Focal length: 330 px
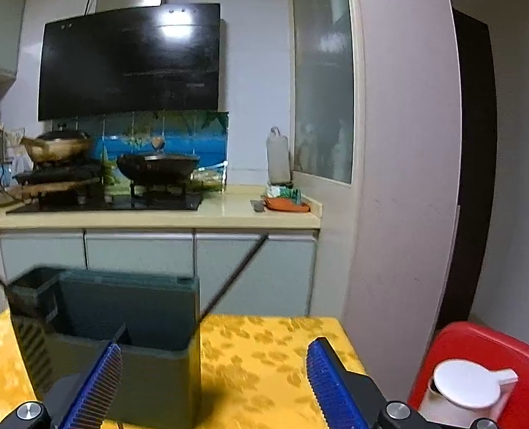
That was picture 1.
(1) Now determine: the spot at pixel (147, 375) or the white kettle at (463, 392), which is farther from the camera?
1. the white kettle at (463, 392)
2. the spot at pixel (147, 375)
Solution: 1. the white kettle at (463, 392)
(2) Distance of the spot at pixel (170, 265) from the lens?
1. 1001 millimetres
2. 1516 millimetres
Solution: 1. 1001 millimetres
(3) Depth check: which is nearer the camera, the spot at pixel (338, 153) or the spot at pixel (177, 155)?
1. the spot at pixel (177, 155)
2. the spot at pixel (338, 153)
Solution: 2. the spot at pixel (338, 153)
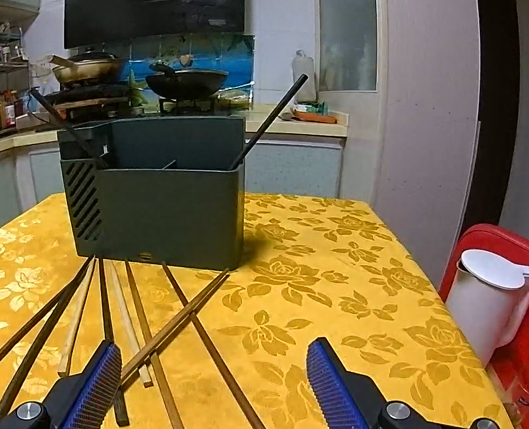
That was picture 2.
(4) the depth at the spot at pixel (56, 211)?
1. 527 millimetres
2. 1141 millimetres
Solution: 1. 527 millimetres
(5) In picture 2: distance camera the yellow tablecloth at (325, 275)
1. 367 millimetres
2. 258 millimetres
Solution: 1. 367 millimetres
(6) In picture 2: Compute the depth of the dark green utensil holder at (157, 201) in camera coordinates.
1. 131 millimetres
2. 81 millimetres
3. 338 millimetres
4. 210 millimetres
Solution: 3. 338 millimetres
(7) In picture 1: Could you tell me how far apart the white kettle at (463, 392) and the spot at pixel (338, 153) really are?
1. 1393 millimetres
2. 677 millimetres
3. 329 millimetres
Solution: 2. 677 millimetres
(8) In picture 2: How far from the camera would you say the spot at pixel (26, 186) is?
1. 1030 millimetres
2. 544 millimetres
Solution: 1. 1030 millimetres
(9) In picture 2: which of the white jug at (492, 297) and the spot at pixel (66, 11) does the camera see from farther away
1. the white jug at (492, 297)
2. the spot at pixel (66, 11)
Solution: 2. the spot at pixel (66, 11)
